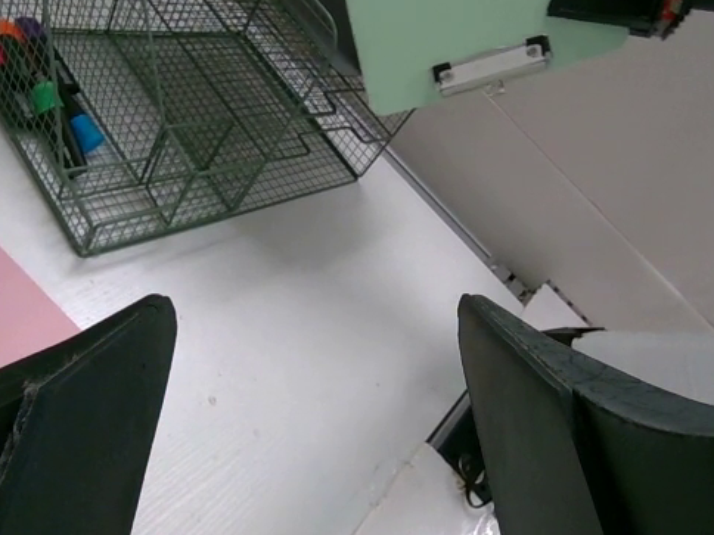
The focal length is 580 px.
Guess how far point (173, 522) is from the lens.

approximately 0.419 m

Say whether point (394, 506) is located less than 0.22 m from the camera that shot this.

no

I'm trying to tell which is farther from the camera, point (471, 211) or point (179, 211).

point (471, 211)

Point (115, 123) vs point (223, 456): is the first one nearer the camera?

no

Where along the depth axis is point (183, 363), counting from the camera?

approximately 0.495 m

